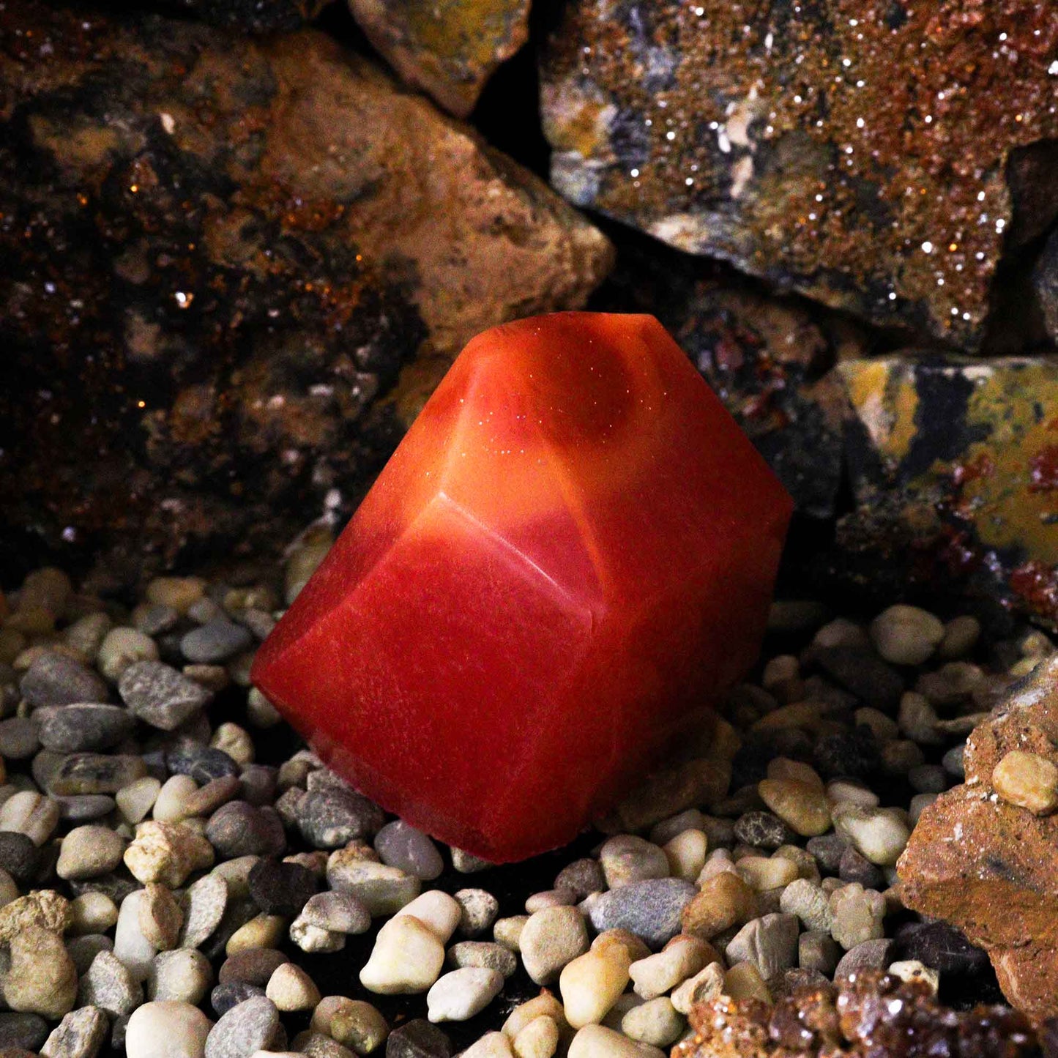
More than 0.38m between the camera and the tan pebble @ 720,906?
No.

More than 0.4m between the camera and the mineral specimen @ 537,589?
No.

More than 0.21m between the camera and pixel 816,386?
Yes.

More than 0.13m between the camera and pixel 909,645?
Yes.

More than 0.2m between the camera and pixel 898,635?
Yes.

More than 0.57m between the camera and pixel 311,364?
No.

